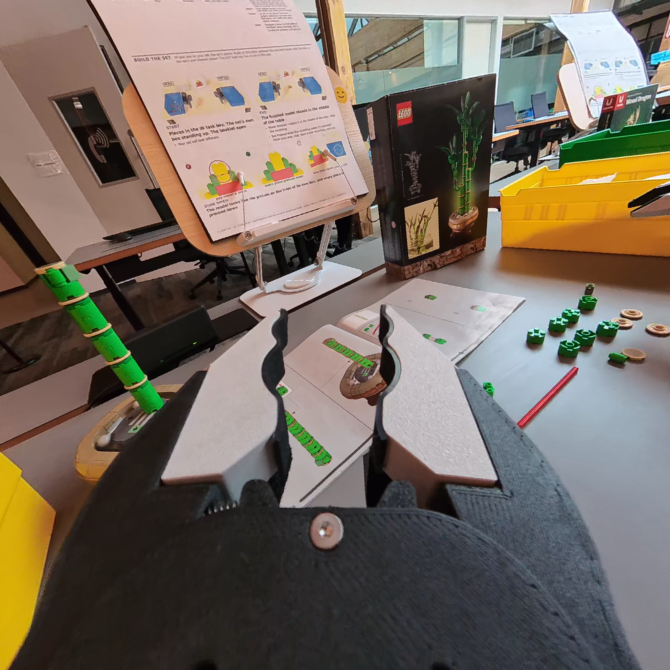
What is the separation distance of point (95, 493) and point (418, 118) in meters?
0.51

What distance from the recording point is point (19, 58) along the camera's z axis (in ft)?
8.87

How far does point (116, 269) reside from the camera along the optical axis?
1.37 m

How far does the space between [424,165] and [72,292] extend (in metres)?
0.46

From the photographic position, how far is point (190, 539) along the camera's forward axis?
0.161 feet

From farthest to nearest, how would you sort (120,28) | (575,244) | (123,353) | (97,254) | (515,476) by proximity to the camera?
(97,254), (575,244), (120,28), (123,353), (515,476)

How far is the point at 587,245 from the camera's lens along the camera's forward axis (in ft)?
1.46

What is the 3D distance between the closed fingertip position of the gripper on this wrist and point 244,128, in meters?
0.40

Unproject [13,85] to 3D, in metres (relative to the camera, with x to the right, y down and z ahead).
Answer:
(-3.162, -2.458, 2.767)

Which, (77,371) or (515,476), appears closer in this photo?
(515,476)

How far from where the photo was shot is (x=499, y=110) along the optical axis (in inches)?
145.72

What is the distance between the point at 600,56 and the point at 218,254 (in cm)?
153.3

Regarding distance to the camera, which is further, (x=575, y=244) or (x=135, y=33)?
(x=575, y=244)

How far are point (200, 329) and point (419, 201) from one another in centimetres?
40.3

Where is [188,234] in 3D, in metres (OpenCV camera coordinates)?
(-0.201, -0.138, 0.385)

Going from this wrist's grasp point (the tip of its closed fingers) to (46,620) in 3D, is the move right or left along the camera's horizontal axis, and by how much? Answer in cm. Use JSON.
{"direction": "left", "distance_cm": 4.4}

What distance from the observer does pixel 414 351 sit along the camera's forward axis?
0.331 feet

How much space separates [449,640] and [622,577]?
19.0 cm

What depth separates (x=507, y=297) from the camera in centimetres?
38.8

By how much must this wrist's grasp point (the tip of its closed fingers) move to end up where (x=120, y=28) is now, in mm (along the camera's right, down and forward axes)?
(-262, -361, 191)

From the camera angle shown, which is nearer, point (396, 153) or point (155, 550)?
point (155, 550)

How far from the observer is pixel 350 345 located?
34.7 cm

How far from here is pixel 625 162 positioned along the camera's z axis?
49.7 centimetres

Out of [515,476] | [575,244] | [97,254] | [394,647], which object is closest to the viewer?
[394,647]

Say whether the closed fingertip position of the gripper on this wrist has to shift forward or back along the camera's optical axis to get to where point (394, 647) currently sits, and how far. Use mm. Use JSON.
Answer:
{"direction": "back", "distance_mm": 114}

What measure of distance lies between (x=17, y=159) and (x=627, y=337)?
4.86 meters

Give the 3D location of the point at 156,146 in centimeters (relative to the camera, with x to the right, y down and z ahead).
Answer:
(-23.2, -24.5, 36.6)
